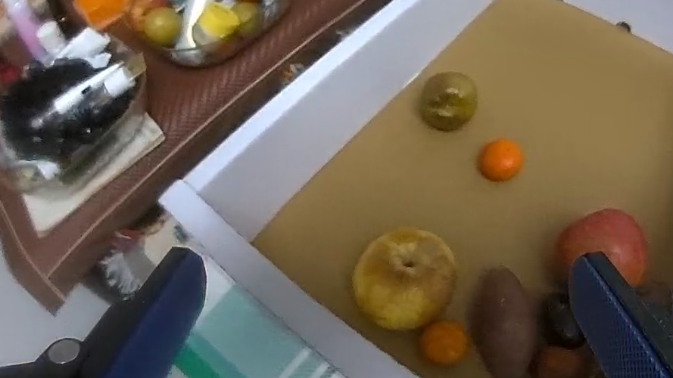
| the yellow fruit at (404, 276) measured width (cm) | 6 |
| viewer distance to the yellow fruit at (404, 276) (cm) | 27 |
